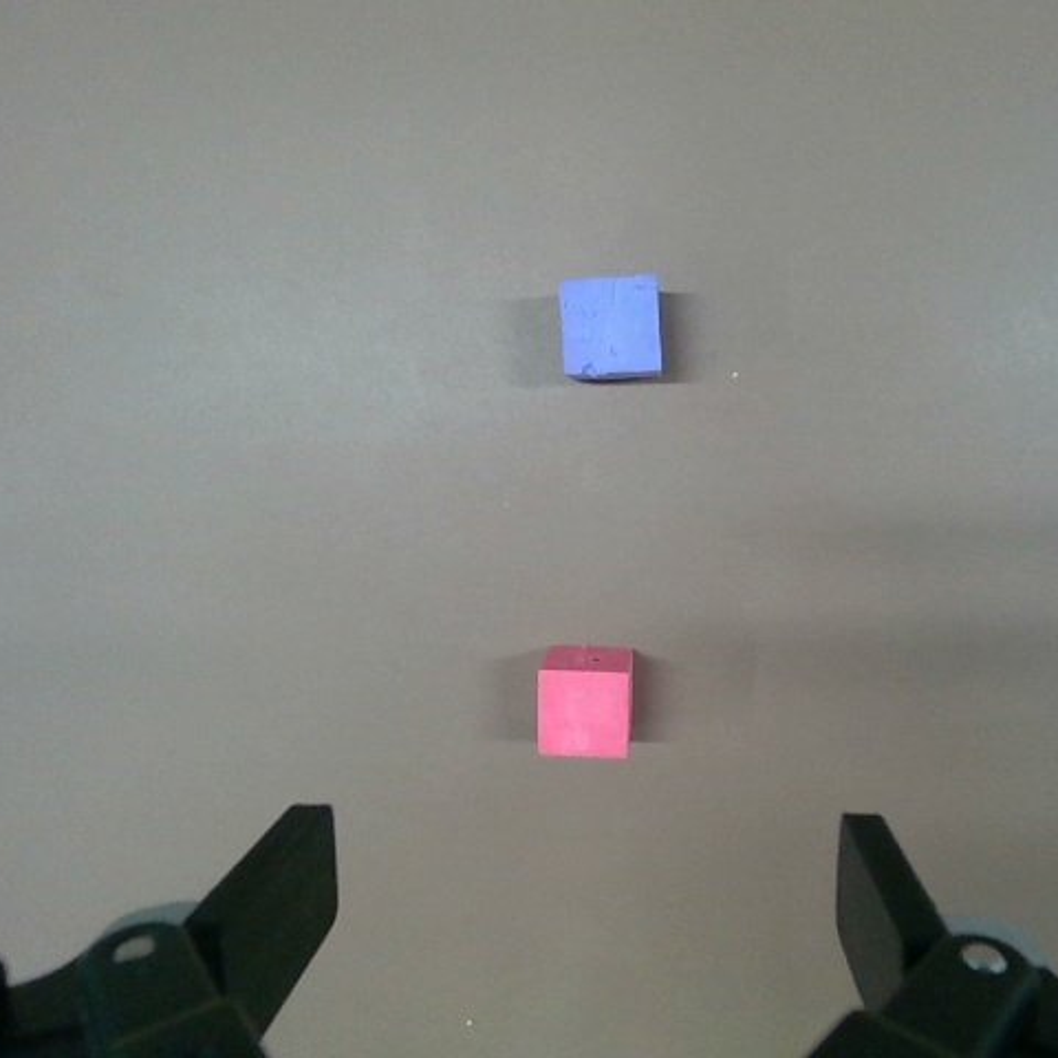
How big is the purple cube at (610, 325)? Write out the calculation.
Actual size: about 6.1 cm
Edge pixels: (608, 279), (614, 378)
Apparent size = sqrt((614 - 608)^2 + (378 - 279)^2) = 99 px
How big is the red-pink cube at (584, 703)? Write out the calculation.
Actual size: about 7.5 cm
Edge pixels: (582, 754), (587, 646)
Apparent size = sqrt((587 - 582)^2 + (754 - 646)^2) = 108 px
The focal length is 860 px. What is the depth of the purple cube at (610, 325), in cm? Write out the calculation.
Depth = focal length * actual size / apparent size = 860 * 6.1 / 99 = 53.0 cm
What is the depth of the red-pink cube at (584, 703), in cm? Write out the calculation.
Depth = focal length * actual size / apparent size = 860 * 7.5 / 108 = 59.7 cm
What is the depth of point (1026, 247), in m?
0.57
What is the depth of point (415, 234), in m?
0.58
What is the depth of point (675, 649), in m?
0.62
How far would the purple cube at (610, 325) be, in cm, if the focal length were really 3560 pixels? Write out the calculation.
Depth = focal length * actual size / apparent size = 3560 * 6.1 / 99 = 219.4 cm
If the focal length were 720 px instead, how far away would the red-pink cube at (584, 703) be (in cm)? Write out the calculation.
Depth = focal length * actual size / apparent size = 720 * 7.5 / 108 = 50.0 cm
